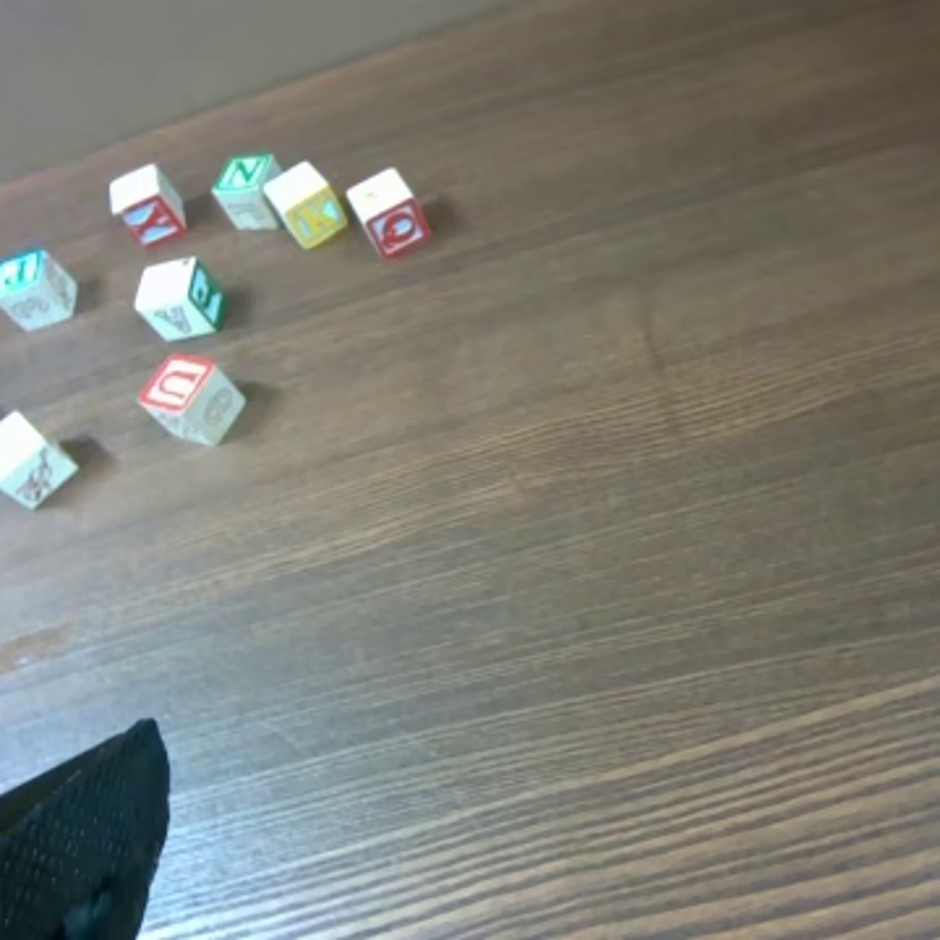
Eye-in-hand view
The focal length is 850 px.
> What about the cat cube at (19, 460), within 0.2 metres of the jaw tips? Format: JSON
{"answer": false}
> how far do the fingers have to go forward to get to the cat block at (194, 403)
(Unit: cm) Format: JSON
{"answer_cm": 30.3}
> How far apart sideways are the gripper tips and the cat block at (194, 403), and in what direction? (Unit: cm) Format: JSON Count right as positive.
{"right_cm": -18.3}
